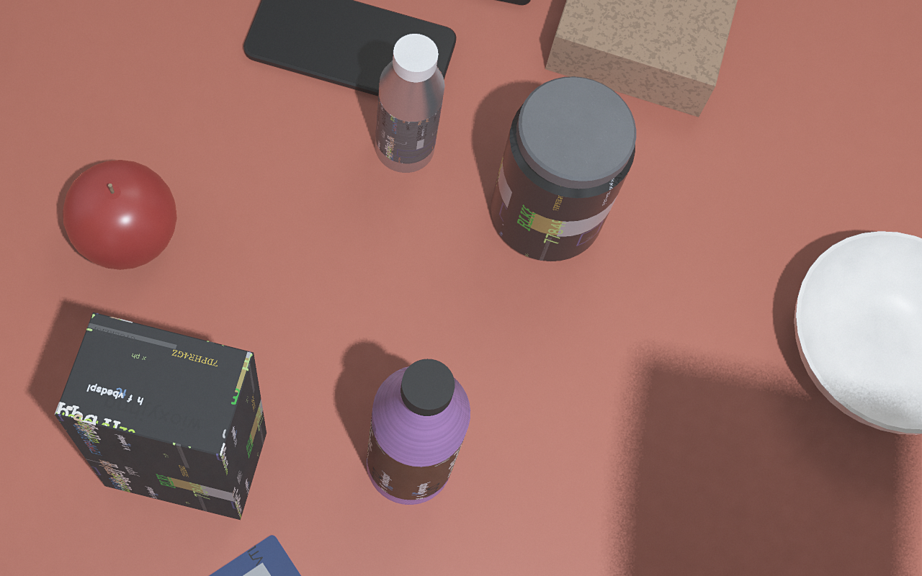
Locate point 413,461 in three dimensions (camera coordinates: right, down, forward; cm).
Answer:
(-2.9, 10.3, 74.6)

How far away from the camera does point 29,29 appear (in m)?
0.965

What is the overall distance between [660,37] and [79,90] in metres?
0.445

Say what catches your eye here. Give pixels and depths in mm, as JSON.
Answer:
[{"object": "box", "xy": [166, 415], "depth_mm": 688}]

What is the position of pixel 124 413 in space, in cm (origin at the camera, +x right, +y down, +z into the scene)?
(-18.5, 6.9, 68.6)

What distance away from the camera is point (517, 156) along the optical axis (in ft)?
2.740

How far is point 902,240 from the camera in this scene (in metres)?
0.916

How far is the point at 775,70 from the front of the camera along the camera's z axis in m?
1.019

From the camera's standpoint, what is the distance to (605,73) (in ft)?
3.209

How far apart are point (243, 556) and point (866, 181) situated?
0.557m

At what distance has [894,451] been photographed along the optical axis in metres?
0.904

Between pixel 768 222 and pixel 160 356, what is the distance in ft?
1.613

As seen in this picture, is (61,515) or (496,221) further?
(496,221)

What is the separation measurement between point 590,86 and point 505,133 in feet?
0.466

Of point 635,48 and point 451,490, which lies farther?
point 635,48

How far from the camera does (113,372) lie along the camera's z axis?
69.4 cm

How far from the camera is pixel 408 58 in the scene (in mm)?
837

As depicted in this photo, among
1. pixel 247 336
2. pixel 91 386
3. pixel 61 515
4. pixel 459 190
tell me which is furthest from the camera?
pixel 459 190
